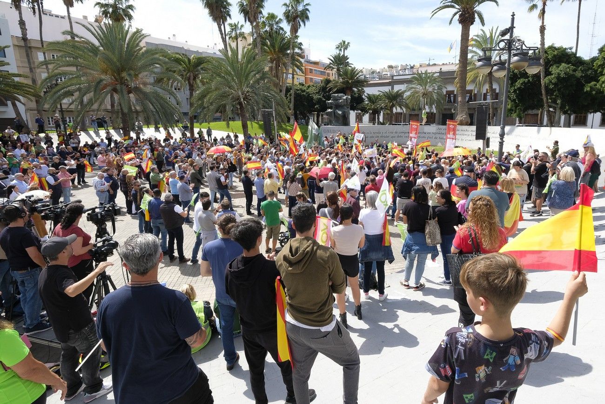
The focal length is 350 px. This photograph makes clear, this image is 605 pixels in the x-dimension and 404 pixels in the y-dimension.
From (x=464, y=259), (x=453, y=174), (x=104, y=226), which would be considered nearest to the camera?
(x=464, y=259)

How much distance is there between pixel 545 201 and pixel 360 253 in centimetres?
927

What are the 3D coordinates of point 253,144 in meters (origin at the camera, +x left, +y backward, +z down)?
(3.73, -26.91, -4.34)

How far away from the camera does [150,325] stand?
221 centimetres

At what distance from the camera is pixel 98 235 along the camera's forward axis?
5.22 meters

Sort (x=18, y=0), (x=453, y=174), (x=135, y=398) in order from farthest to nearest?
(x=18, y=0)
(x=453, y=174)
(x=135, y=398)

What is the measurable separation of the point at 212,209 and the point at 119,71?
49.2ft

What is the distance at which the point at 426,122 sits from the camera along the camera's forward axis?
61906 millimetres

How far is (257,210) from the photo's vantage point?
12.5 m

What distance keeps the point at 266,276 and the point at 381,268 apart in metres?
2.96

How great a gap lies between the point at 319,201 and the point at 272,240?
295 centimetres

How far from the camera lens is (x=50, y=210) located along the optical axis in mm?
4934

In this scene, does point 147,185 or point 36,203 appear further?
point 147,185

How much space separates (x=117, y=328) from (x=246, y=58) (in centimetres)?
2763

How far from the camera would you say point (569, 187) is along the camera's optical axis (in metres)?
7.61

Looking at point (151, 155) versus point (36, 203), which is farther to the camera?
point (151, 155)

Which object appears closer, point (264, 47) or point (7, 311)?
point (7, 311)

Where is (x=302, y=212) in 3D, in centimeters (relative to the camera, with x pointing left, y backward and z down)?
(0, -305, 9)

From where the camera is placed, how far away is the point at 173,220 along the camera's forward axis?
749cm

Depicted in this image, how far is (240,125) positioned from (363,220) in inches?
1649

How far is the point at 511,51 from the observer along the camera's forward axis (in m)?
10.3

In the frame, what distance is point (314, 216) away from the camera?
313 centimetres

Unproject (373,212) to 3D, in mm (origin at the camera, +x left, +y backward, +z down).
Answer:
(-1067, -5328, 154)
